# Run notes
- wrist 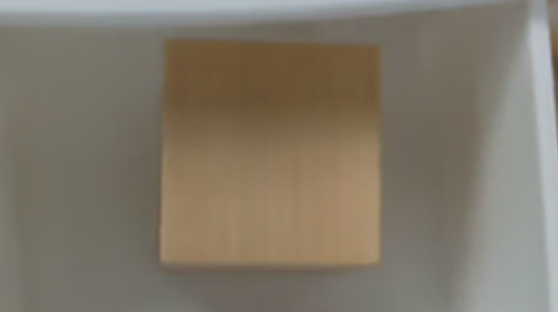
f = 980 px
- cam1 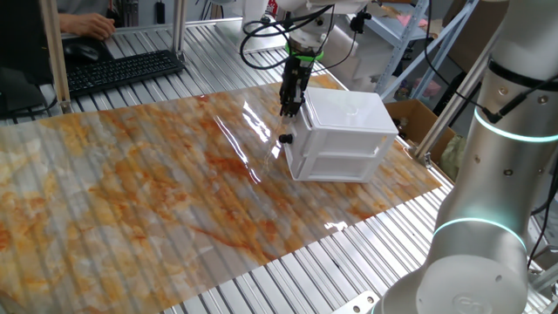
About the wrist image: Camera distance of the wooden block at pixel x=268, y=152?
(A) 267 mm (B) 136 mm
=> (A)
